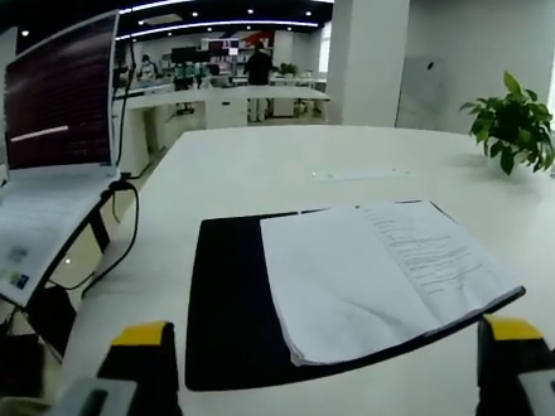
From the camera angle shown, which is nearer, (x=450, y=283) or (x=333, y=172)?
(x=450, y=283)

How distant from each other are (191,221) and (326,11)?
7170 millimetres

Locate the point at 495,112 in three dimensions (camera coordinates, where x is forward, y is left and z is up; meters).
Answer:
(0.669, -0.763, 0.350)

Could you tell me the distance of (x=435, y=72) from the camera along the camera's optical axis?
265.8 cm

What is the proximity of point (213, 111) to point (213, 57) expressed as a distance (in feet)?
9.86

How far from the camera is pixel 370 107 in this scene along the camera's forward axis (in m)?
2.81

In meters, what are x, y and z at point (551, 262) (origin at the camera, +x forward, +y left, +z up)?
(0.301, -0.529, -0.118)

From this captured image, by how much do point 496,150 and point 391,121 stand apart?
8.351ft

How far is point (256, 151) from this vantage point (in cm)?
83.3

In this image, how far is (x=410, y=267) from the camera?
0.34 metres

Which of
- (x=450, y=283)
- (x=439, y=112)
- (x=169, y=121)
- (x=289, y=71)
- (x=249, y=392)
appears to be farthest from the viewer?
(x=289, y=71)

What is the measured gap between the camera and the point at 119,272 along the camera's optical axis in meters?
0.36

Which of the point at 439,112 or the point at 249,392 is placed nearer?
the point at 249,392

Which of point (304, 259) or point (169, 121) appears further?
point (169, 121)

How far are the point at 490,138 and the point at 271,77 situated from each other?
16.002ft

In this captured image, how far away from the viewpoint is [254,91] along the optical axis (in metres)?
2.69

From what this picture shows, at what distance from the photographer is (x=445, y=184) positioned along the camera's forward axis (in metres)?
0.61

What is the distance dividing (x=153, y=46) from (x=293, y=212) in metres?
7.68

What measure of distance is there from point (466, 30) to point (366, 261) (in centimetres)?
353.2

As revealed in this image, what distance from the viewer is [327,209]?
0.50 meters

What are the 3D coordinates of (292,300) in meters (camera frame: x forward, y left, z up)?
(0.320, -0.015, -0.116)

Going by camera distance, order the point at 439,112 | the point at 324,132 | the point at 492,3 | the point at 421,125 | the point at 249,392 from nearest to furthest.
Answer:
1. the point at 249,392
2. the point at 324,132
3. the point at 492,3
4. the point at 439,112
5. the point at 421,125

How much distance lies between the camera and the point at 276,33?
6.11m
